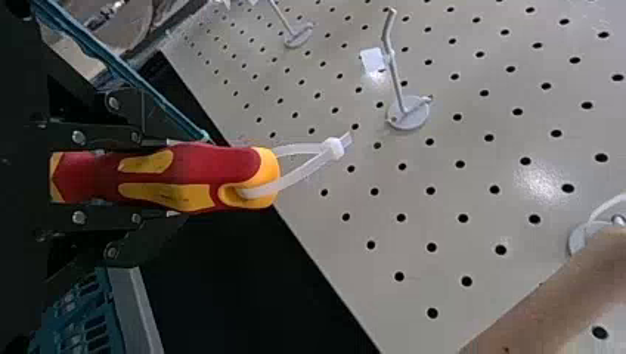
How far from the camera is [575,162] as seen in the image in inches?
8.05

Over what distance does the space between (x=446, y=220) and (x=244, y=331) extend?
18.0 centimetres

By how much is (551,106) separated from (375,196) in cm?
13.9

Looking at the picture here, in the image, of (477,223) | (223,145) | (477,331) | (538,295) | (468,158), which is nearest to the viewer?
(538,295)

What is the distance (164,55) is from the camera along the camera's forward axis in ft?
1.514

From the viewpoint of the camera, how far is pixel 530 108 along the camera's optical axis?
9.07 inches

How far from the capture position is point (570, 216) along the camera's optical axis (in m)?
0.193

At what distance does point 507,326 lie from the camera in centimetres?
10.3

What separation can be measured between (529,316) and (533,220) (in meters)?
0.123

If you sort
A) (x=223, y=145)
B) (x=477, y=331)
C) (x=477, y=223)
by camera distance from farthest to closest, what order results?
(x=223, y=145), (x=477, y=223), (x=477, y=331)

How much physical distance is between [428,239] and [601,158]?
0.120 meters

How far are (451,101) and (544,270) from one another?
0.138m

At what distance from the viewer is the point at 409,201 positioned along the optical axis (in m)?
0.233

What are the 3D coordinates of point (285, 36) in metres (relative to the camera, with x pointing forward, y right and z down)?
(0.371, -0.037, -0.162)

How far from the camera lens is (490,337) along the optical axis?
0.105 metres

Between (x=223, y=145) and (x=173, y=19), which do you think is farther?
(x=173, y=19)

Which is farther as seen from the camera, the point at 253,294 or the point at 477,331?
the point at 253,294

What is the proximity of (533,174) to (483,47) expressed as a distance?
12.1cm

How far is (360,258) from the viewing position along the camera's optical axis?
228mm

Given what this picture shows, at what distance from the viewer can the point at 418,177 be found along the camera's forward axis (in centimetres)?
23.8

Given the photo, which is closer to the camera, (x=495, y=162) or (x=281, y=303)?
(x=495, y=162)

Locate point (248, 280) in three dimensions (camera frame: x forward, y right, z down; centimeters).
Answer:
(27.7, -6.0, 9.2)

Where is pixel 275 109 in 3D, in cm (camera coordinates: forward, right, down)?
(32.4, -4.3, -6.6)
